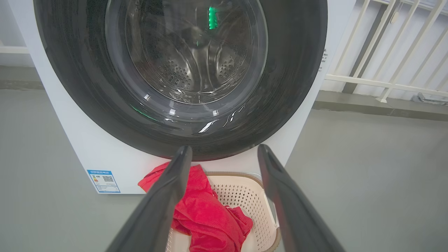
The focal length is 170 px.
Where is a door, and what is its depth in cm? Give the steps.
Position in the image: (287, 81)
Endpoints: (59, 80), (313, 80)
Apparent size = 313 − 59 = 254 px
Actual size ≈ 46.8 cm
Distance from the camera = focal length × actual size / apparent size = 170 × 46.8 / 254 = 31.3 cm
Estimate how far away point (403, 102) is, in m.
1.272
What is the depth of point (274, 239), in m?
0.369
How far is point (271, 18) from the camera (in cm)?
27.9
